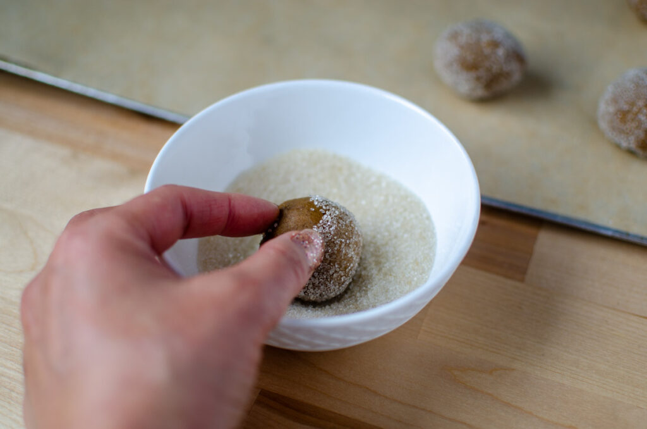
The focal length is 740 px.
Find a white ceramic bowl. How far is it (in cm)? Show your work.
Location: (344, 135)
Opposite edges: (184, 124), (474, 231)
Size in the image = √((474 − 184)² + (231 − 124)²) = 309 px
True size ≈ 11.3 cm
Distance = focal length × true size / size in the image = 740 × 11.3 / 309 = 27.1 cm
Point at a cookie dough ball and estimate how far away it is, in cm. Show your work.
Location: (333, 242)
Opposite edges: (304, 197), (342, 292)
Size in the image = √((342 − 304)² + (292 − 197)²) = 102 px
True size ≈ 3.2 cm
Distance = focal length × true size / size in the image = 740 × 3.2 / 102 = 23.2 cm
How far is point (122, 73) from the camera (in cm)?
34.6
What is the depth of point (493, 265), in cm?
27.1
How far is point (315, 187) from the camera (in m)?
0.278
